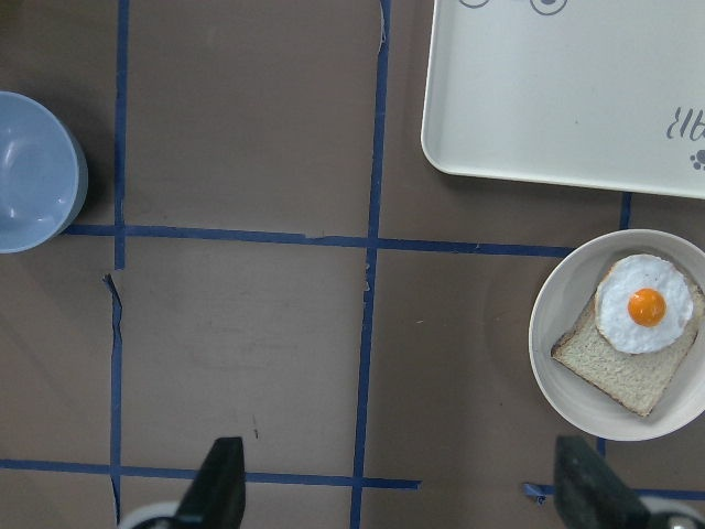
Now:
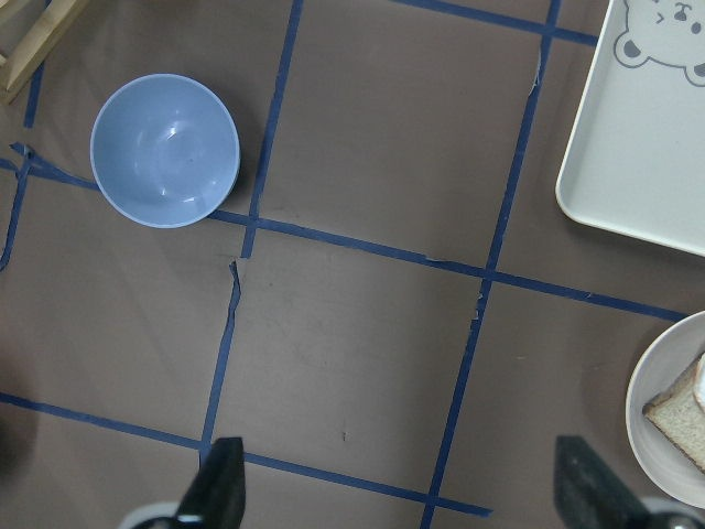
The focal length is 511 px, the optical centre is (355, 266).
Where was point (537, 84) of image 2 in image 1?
[384, 40]
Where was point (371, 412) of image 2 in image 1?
[280, 404]
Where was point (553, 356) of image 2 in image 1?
[452, 314]
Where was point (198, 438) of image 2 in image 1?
[107, 462]
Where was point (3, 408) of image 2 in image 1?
out of view
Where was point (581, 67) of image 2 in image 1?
[425, 15]
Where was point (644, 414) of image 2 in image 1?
[552, 356]
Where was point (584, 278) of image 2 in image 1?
[468, 229]
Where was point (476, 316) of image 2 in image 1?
[367, 288]
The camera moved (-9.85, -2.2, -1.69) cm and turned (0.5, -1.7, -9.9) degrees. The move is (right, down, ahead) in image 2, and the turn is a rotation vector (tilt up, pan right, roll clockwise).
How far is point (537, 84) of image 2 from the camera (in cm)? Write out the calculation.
Same point in image 1: (384, 40)
Lens distortion: small
Without the rotation = (384, 40) rotated by (-0.5, 1.7, 9.9) degrees = (437, 54)
Shift in x = 437 − 537 = -100 px
Pixels from centre = 437 − 355 = 82 px
Depth = (focal length × move right − pixels from centre × move ahead) / shift = (511 × (-9.85) − 82 × (-1.69)) / (-100) = (-5033.35 − (-138.58)) / (-100) = -4894.77 / (-100) = 48.9 cm
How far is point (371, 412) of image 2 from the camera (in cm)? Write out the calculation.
Same point in image 1: (280, 404)
Lens distortion: small
Without the rotation = (280, 404) rotated by (-0.5, 1.7, 9.9) degrees = (272, 395)
Shift in x = 272 − 371 = -99 px
Pixels from centre = 272 − 355 = -83 px
Depth = (focal length × move right − pixels from centre × move ahead) / shift = (511 × (-9.85) − (-83) × (-1.69)) / (-99) = (-5033.35 − 140.27) / (-99) = -5173.62 / (-99) = 52.3 cm
